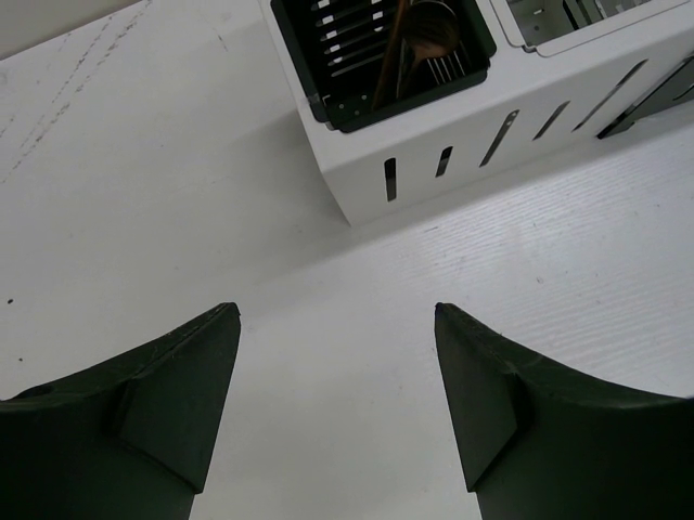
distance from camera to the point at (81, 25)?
approximately 0.37 m
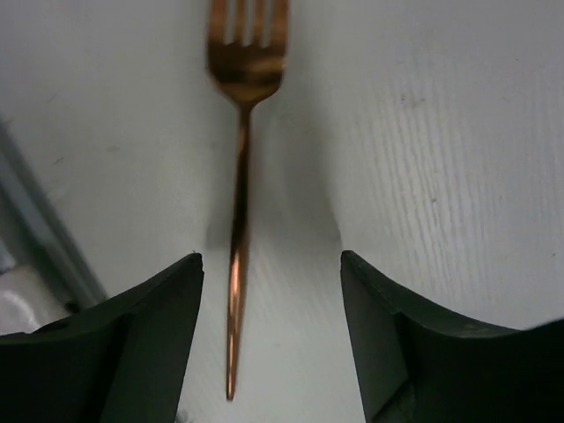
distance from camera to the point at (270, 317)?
approximately 0.18 m
